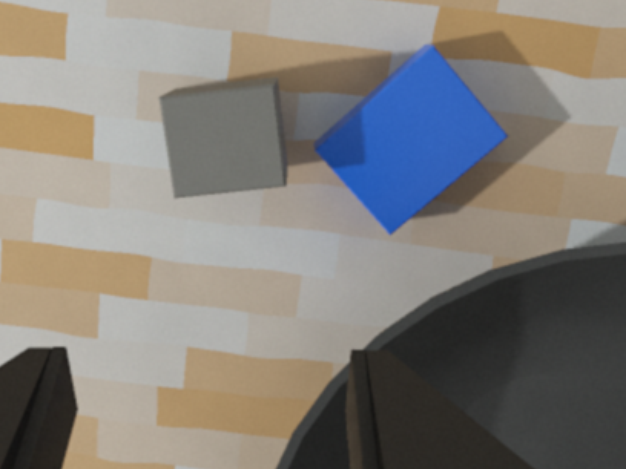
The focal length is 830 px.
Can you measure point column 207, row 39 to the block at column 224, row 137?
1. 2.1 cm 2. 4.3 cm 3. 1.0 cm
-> 2.
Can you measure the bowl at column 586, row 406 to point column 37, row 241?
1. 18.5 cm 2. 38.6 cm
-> 1.
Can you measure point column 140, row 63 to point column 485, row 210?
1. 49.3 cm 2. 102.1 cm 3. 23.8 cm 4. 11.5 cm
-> 4.
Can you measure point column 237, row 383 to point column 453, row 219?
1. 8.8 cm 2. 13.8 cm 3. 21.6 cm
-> 1.
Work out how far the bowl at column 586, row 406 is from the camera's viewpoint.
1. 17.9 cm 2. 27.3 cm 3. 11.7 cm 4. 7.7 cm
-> 2.
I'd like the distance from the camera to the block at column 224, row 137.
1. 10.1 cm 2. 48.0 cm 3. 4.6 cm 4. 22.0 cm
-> 4.
